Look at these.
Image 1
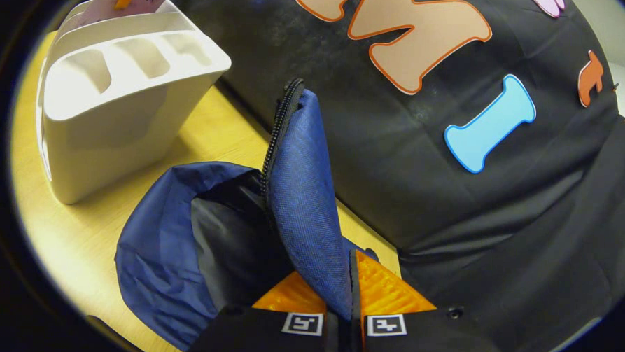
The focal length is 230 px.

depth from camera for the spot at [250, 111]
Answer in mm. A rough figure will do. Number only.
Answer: 587
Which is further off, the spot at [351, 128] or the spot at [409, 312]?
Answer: spot at [351, 128]
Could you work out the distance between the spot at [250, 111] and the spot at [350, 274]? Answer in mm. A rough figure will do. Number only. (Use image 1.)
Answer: 578
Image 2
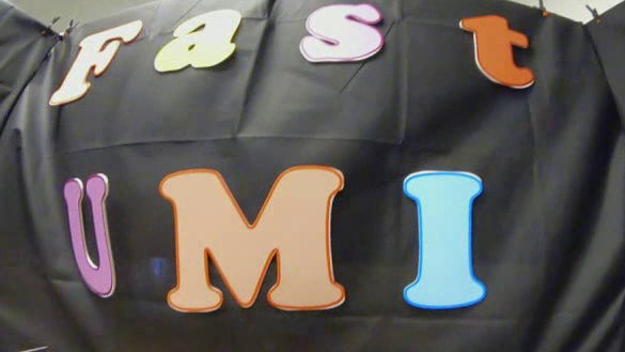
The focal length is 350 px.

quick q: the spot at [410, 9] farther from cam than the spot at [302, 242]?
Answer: yes
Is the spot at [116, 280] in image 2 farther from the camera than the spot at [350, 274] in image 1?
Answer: yes
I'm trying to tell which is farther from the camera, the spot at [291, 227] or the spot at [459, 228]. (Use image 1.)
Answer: spot at [459, 228]
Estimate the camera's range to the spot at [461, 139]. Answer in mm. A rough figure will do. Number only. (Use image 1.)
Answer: 461
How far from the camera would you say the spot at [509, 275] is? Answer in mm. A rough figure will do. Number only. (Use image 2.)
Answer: 595
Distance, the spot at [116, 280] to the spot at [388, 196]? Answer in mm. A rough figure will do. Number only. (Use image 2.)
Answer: 673
